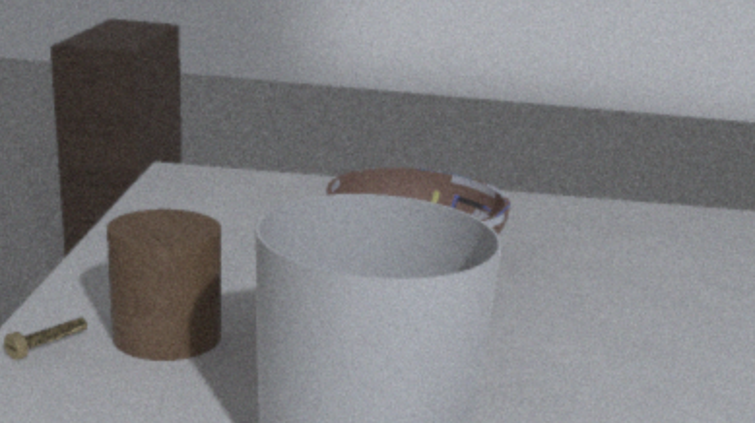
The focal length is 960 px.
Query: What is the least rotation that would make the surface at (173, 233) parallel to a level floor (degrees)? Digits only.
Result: 0
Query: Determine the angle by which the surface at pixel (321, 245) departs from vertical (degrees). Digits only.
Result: 1
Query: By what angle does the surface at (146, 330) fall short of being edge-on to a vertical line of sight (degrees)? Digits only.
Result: 0
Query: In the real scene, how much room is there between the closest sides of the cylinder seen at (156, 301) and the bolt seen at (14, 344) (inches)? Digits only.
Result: 0.4
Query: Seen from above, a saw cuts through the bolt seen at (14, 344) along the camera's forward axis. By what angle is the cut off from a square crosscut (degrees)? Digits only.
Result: 50
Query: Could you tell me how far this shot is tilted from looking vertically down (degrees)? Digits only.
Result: 72
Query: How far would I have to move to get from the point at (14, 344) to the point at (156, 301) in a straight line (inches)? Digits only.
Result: 2.3
